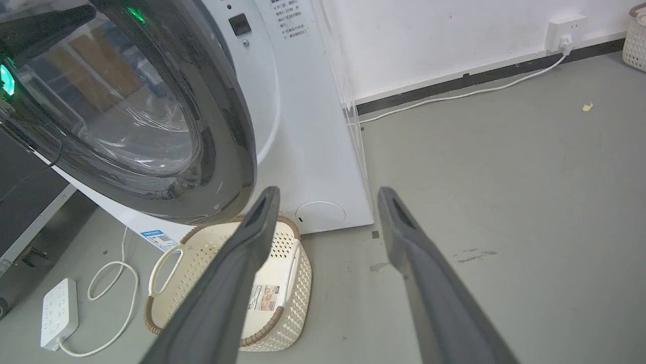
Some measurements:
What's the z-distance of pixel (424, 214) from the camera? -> 59.0 centimeters
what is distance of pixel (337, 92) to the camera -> 35.7 centimeters
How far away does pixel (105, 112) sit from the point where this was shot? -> 42.7 centimeters
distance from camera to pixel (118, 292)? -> 72.0 centimeters
